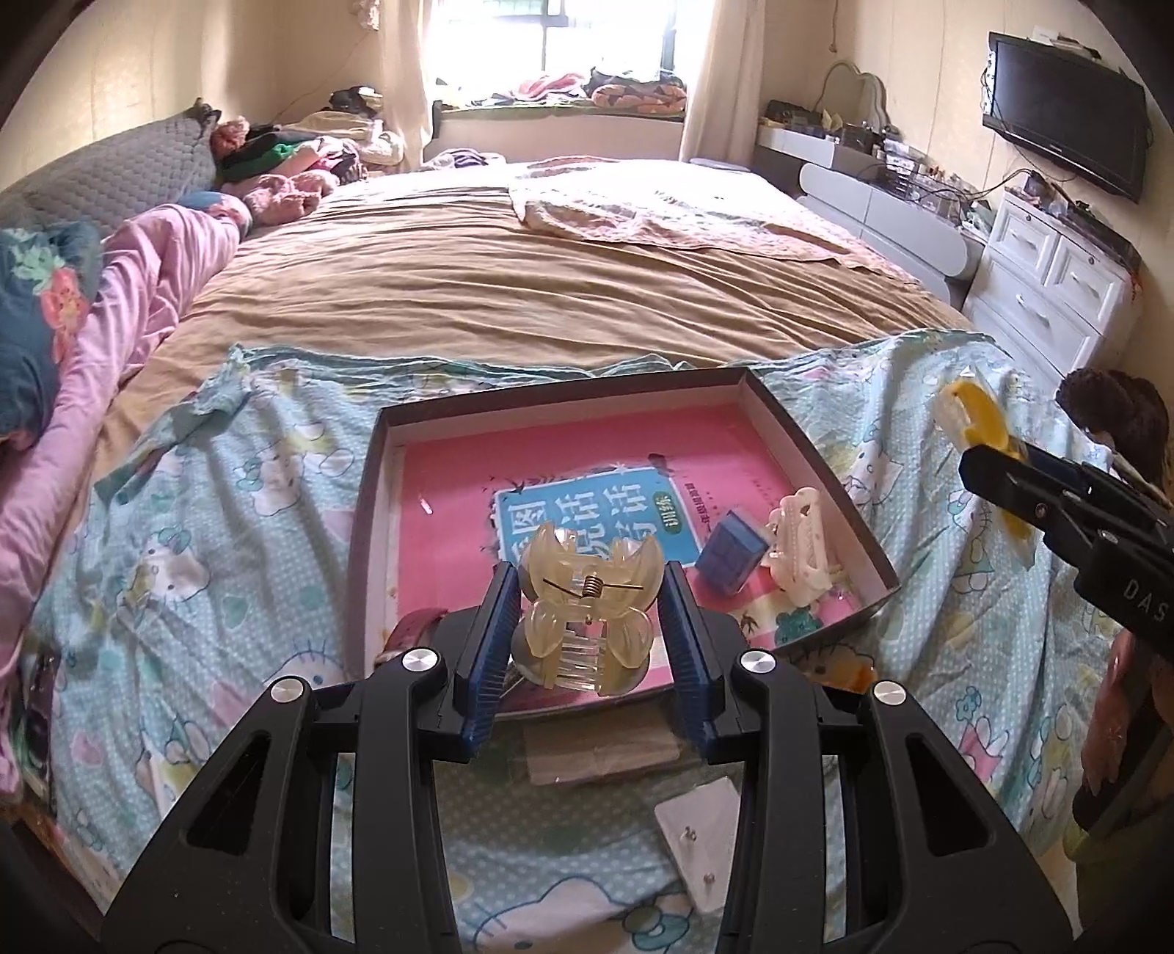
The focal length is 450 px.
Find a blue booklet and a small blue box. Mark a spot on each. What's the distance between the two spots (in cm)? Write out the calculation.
Blue booklet: at (588, 514), depth ≈ 29.1 cm
Small blue box: at (727, 562), depth ≈ 24.1 cm
Offset in the image plane ≈ 8.1 cm
Depth offset = 29.1 − 24.1 = 5.0 cm
Straight-line distance = √(offset in the image plane² + depth offset²) = √(8.1² + 5.0²) = 9.5 cm
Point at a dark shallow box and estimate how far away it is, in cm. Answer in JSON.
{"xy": [367, 507], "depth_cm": 25.8}
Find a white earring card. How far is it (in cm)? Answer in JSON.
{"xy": [698, 830], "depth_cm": 15.0}
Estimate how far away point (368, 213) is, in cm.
91.2
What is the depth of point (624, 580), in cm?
10.5
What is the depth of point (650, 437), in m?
0.349
